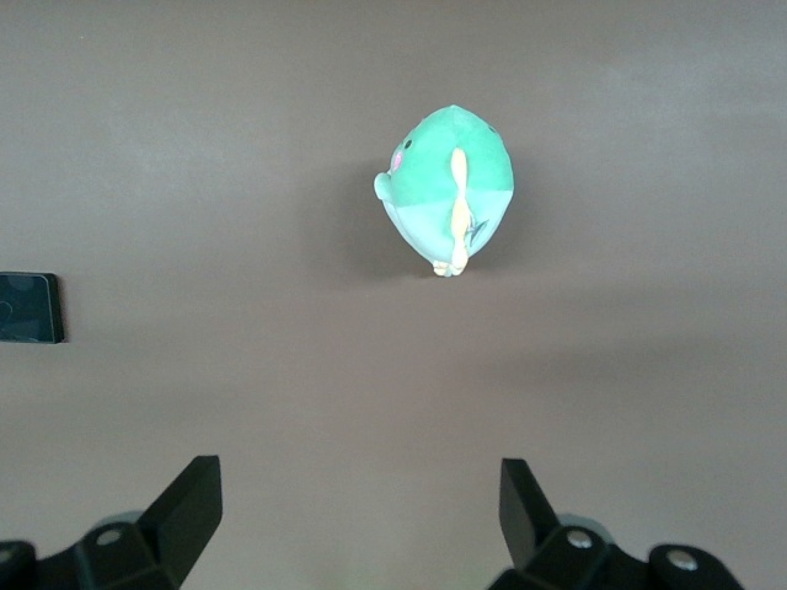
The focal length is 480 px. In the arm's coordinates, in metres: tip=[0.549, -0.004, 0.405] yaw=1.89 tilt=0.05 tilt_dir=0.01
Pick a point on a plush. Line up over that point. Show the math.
Plush: pixel (444, 191)
Going straight down, the gripper lands at: (389, 291)
Offset right in the picture ≈ 0.049 m
Offset up in the picture ≈ 0.106 m
Picture right, in the arm's axes = (cos(yaw), sin(yaw)) = (cos(1.89), sin(1.89)) = (-0.314, 0.949)
Picture up, in the arm's axes = (-sin(yaw), cos(yaw)) = (-0.949, -0.314)
Move = offset right × picture right + offset up × picture up = 0.049 × (-0.314, 0.949) + 0.106 × (-0.949, -0.314) = (-0.116, 0.013) m
New position = tip + move = (0.549, -0.004) + (-0.116, 0.013) = (0.433, 0.009) m
Distance to move = √((-0.116)² + 0.013²) = 0.117 m
Lined up before moving (within 0.02 m)? 0.117 ≥ 0.02, so no
